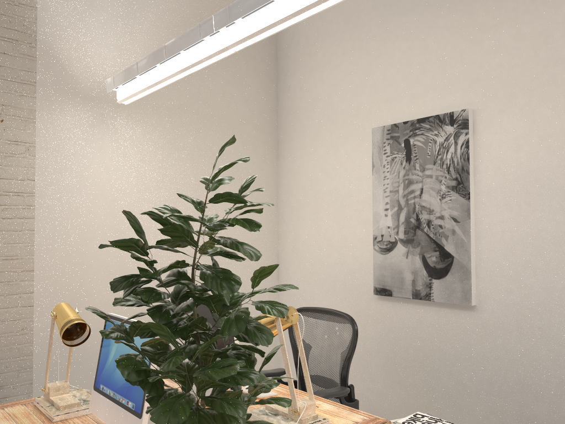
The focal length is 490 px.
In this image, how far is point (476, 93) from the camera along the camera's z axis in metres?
2.96

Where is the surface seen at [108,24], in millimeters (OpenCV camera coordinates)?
(-1190, -1332, 3344)

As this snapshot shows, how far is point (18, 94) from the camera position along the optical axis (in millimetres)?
2962

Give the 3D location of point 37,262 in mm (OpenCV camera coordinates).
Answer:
(-1504, 264, 3007)

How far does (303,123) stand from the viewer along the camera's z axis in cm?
409

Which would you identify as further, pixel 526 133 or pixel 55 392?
pixel 526 133

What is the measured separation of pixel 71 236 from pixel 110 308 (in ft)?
1.83

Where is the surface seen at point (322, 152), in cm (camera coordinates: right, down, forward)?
(32, -54, 392)

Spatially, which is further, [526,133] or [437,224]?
[437,224]

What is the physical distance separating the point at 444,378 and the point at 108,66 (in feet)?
9.91

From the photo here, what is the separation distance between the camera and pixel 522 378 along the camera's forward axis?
273cm

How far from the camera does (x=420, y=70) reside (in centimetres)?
326

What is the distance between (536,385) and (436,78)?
1.93 m

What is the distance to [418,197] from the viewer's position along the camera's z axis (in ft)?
10.5

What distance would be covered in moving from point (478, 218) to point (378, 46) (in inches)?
57.3

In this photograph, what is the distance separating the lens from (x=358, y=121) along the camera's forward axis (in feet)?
12.0

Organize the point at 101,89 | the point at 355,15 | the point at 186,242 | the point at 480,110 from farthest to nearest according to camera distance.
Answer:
the point at 355,15
the point at 101,89
the point at 480,110
the point at 186,242

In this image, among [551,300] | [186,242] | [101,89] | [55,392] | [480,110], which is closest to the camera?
[186,242]

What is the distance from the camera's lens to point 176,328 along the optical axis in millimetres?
1128

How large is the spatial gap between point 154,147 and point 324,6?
2.09m

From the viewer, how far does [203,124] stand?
383 centimetres

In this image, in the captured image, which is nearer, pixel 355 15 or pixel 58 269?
pixel 58 269

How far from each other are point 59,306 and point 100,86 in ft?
5.40
